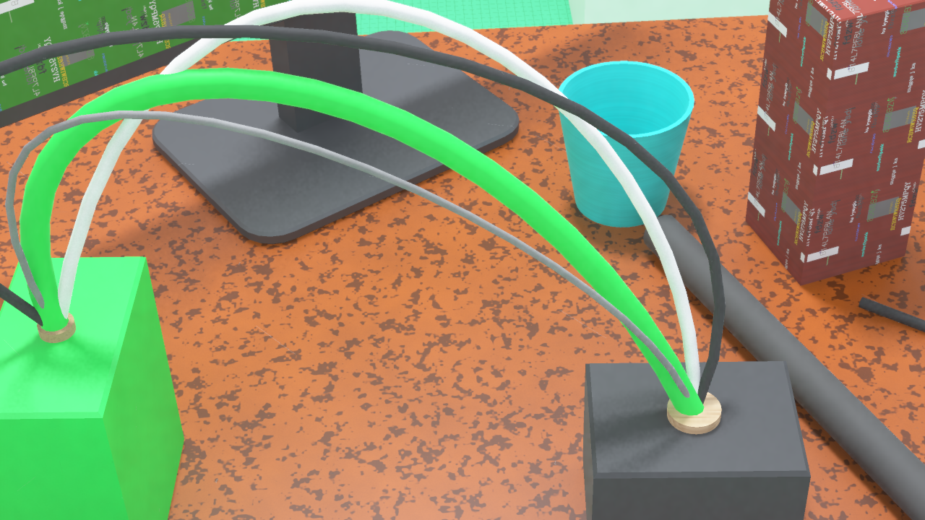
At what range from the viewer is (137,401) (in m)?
0.749

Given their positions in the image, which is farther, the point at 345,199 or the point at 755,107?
the point at 755,107

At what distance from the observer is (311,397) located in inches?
34.63

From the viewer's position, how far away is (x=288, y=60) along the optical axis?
1.027 m

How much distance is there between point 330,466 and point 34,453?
0.187 meters

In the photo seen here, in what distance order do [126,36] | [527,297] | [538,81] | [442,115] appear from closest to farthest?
1. [126,36]
2. [538,81]
3. [527,297]
4. [442,115]

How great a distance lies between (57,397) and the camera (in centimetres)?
69.2

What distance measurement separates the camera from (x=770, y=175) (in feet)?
3.085

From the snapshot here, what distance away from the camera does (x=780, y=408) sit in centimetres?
75.9

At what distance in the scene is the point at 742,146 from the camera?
1.054m

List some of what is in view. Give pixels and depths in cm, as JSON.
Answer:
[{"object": "cup", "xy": [633, 112], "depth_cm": 100.9}]

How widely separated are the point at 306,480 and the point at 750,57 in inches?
20.00

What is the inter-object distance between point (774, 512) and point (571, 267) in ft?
0.856

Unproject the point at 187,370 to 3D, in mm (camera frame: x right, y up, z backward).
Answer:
(-161, -65, -900)

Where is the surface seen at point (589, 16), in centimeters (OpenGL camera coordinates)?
(21.1, 40.5, -255.6)

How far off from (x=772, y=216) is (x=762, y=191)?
17 millimetres

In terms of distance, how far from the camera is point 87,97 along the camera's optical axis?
3.696 ft

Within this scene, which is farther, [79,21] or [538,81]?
[79,21]
